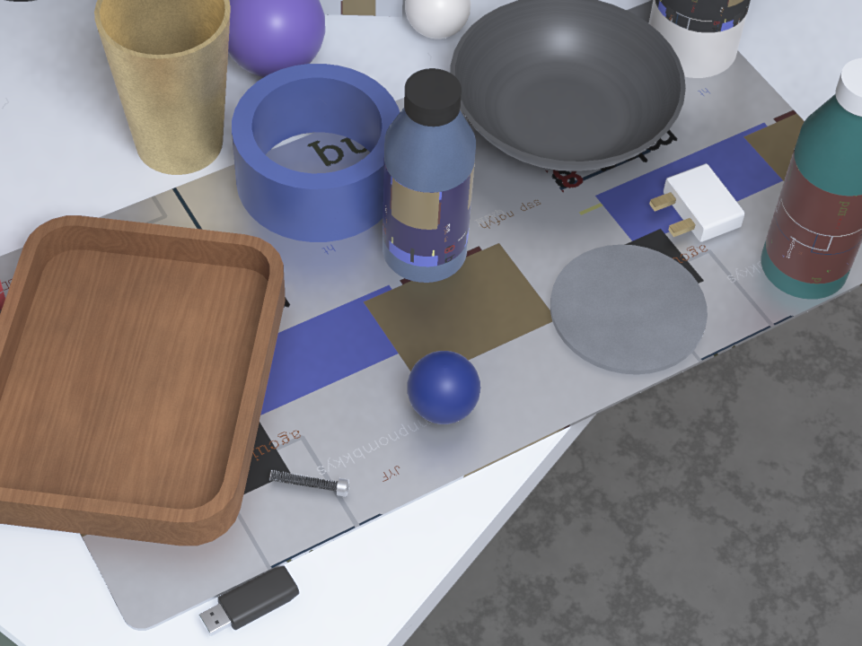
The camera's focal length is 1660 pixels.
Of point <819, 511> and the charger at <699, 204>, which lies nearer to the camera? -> the charger at <699, 204>
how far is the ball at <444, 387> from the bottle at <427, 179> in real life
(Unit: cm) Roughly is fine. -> approx. 11 centimetres
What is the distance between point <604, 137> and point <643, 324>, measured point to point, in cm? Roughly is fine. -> approx. 14 centimetres
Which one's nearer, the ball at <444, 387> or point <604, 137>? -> the ball at <444, 387>
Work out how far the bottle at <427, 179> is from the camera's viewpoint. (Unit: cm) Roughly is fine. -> approx. 89 centimetres
